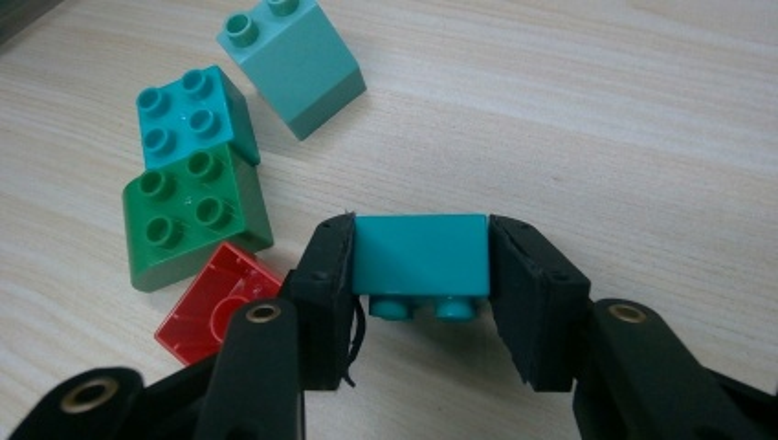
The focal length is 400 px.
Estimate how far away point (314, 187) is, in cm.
13.8
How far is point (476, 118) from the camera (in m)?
0.136
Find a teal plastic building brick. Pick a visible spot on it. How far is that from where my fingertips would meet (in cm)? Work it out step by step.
Where the fingertips would meet: pixel (419, 243), depth ≈ 11.2 cm
Teal plastic building brick: pixel (419, 253), depth ≈ 8.9 cm
Forward = object depth - fingertip depth = 8.9 - 11.2 = -2.3 cm
Right of the fingertips ≈ -0.2 cm
Down from the fingertips ≈ 0.1 cm
Straight-line distance = √(forward² + right² + down²) = √((-2.3)² + (-0.2)² + 0.1²) = 2.3 cm
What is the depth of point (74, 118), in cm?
16.6
